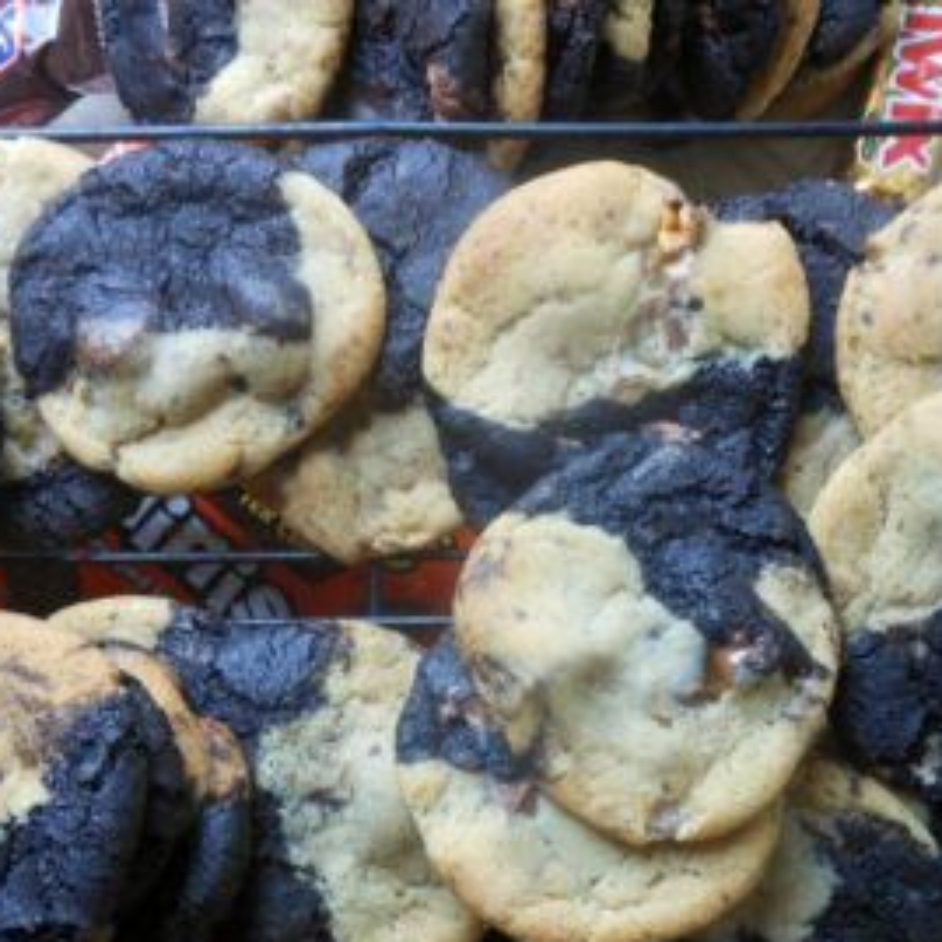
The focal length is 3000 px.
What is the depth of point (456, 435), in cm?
60.8
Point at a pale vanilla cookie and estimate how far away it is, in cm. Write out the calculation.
Pixel: (653, 639)
Edge pixels: (586, 456), (726, 831)
Span in the image = √((726 - 586)² + (831 - 456)²) = 400 px
True span ≈ 7.7 cm
Distance from the camera = focal length · true span / span in the image = 3000 · 7.7 / 400 = 57.8 cm
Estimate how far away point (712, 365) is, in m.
0.608
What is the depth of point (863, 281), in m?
0.613
